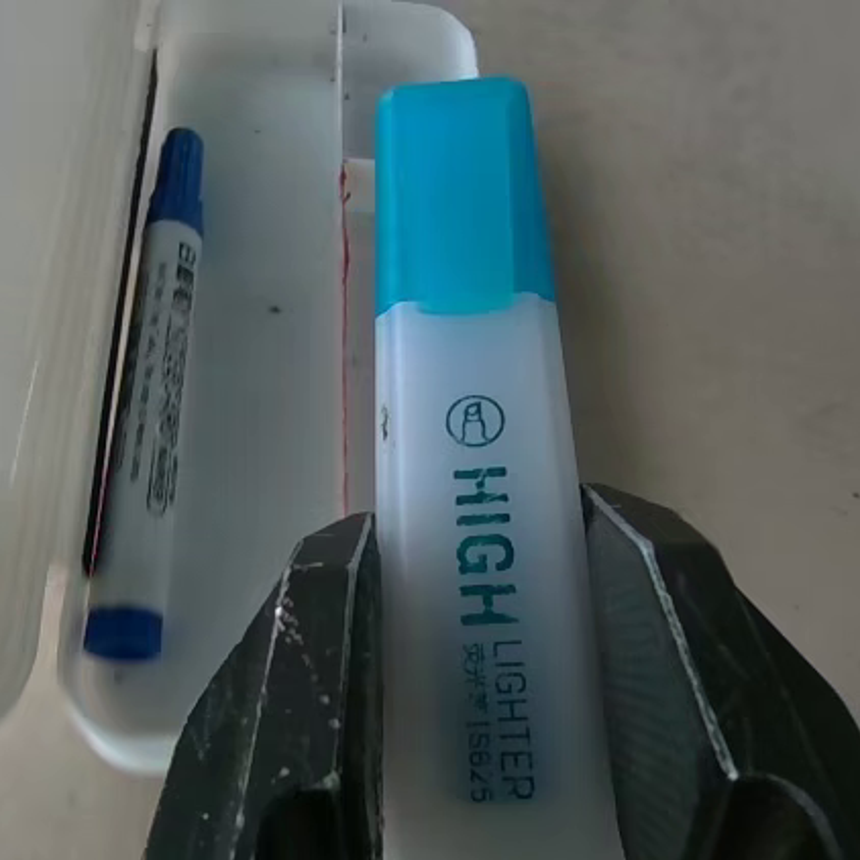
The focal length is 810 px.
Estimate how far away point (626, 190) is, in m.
0.228
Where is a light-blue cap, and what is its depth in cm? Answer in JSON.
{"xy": [459, 198], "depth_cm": 11.5}
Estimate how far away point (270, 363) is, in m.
0.178
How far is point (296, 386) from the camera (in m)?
0.177
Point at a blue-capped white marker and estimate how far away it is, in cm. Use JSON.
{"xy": [129, 585], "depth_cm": 14.4}
